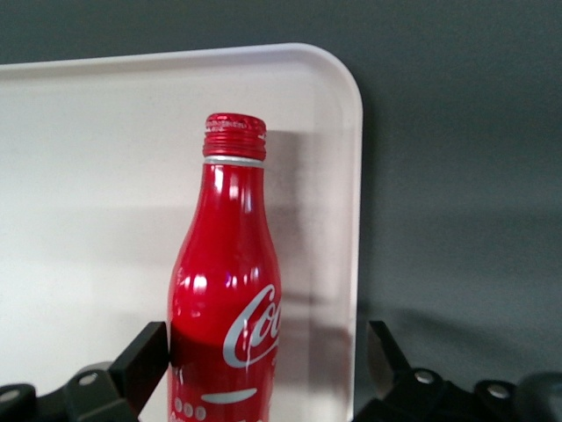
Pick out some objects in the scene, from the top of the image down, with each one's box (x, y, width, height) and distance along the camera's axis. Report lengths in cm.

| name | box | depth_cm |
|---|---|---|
| white plastic tray | [0, 44, 362, 378] | 21.2 |
| red coca-cola bottle | [169, 113, 112, 309] | 13.6 |

